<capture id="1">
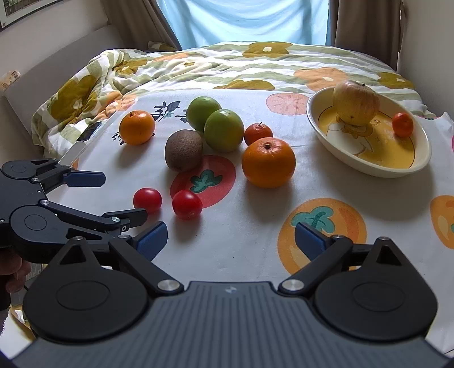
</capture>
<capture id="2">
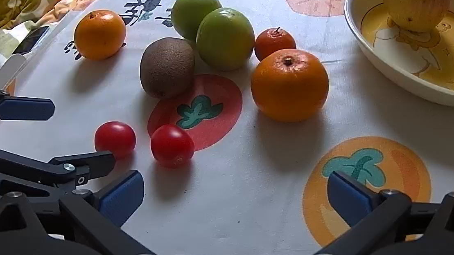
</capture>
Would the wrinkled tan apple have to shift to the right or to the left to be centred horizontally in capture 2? left
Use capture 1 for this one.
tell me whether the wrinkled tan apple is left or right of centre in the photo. right
